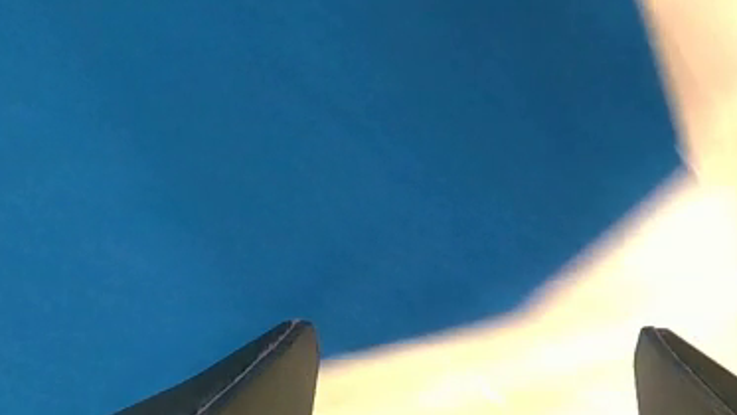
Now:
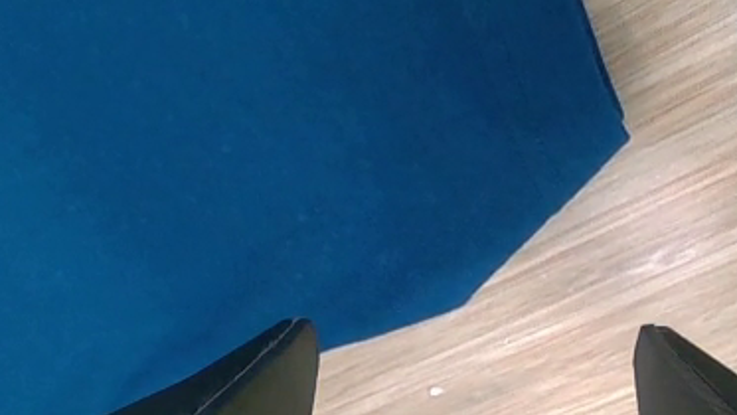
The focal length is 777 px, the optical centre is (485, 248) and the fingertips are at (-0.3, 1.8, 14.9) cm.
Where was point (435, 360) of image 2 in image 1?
[490, 365]
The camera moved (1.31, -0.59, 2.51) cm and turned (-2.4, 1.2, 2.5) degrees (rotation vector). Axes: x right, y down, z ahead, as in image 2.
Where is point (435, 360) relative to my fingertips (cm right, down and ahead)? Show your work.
Same point in image 1: (490, 365)
Lens distortion: small
Corrected for the turn = (490, 365) rotated by (2.4, -1.2, -2.5) degrees = (478, 332)
Disparity in x = 478 - 435 = 43 px
Pixels from centre = 478 - 485 = -7 px
Depth = (focal length · move right - pixels from centre · move ahead) / disparity = (777 · 1.31 - (-7) · 2.51) / 43 = (1017.87 - (-17.57)) / 43 = 1035.44 / 43 = 24.1 cm
Right of the camera = (x - centre x) · depth / focal length = (435 - 485) · 24.1 / 777 = -1.6 cm
Down from the camera = (y - centre y) · depth / focal length = (360 - 248) · 24.1 / 777 = 3.5 cm
Offset = (right, down, depth) - fingertips = (-1.6, 3.5, 24.1) - (-0.3, 1.8, 14.9) = (-1.3, 1.7, 9.2) cm
Would closing now pinch that exact spot? no
